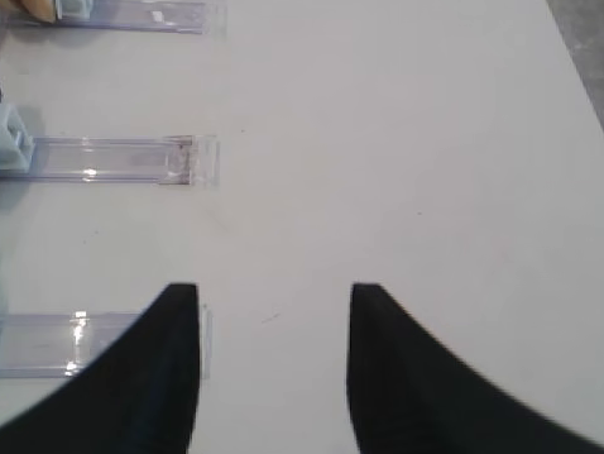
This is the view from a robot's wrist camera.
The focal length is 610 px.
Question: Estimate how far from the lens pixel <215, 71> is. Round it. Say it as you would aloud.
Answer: forty-two centimetres

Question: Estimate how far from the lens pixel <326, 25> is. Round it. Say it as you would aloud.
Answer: forty-seven centimetres

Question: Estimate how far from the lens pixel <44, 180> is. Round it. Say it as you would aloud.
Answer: thirty-five centimetres

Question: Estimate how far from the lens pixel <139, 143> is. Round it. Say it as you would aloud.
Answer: thirty-eight centimetres

